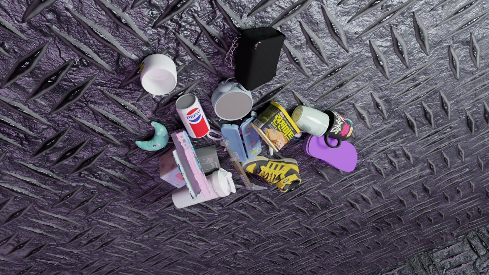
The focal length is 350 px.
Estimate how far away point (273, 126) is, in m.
1.084
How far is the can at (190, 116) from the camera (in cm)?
105.2
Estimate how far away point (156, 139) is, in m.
1.088
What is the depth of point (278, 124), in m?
1.169
